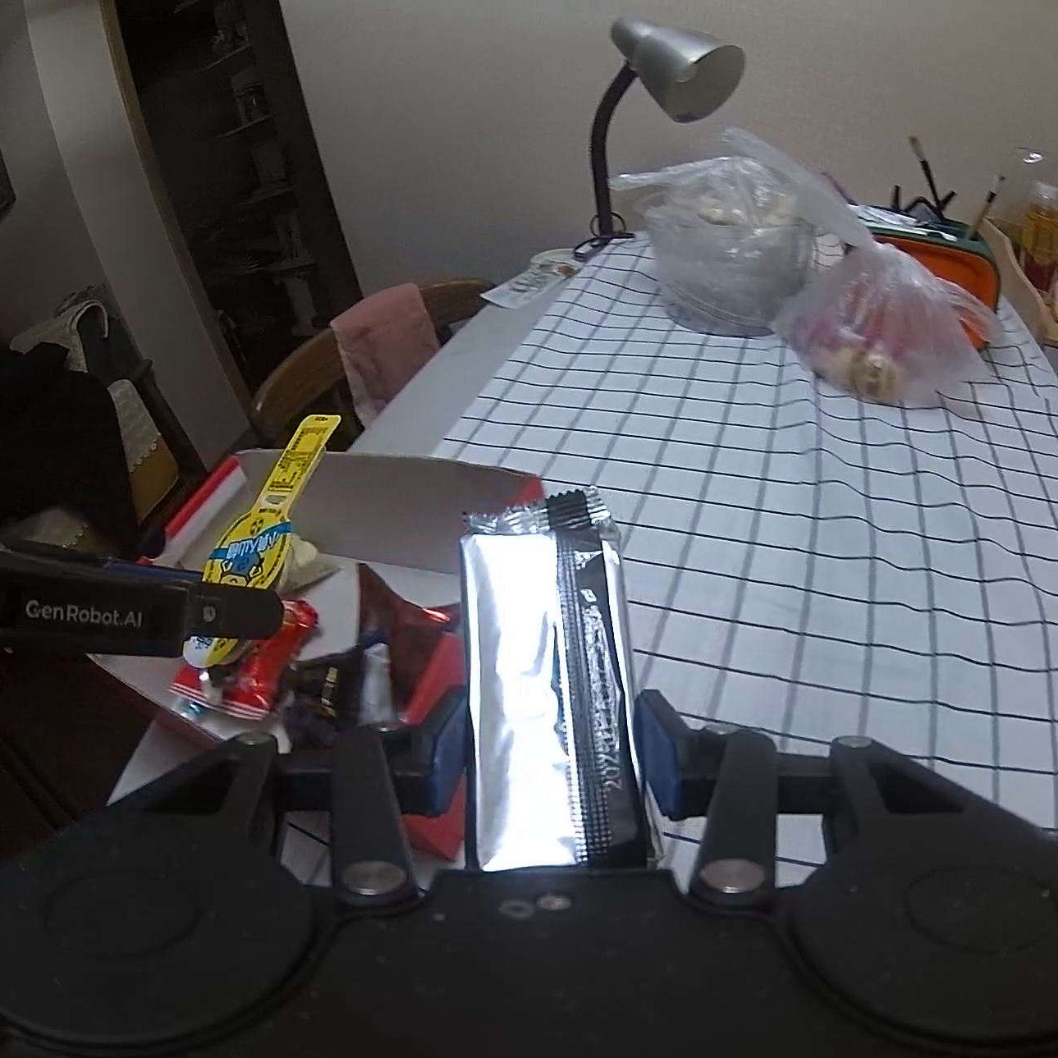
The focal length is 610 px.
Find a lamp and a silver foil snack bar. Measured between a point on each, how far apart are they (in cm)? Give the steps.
Lamp: pixel (681, 65), depth ≈ 53.3 cm
Silver foil snack bar: pixel (545, 698), depth ≈ 13.2 cm
Offset across the image ≈ 62.9 cm
Depth offset = 53.3 − 13.2 = 40.1 cm
Straight-line distance = √(offset across the image² + depth offset²) = √(62.9² + 40.1²) = 74.6 cm
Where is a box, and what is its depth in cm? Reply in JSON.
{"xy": [405, 510], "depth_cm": 43.0}
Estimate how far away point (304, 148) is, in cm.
205.3
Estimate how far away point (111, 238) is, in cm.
136.2
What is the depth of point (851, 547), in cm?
42.1
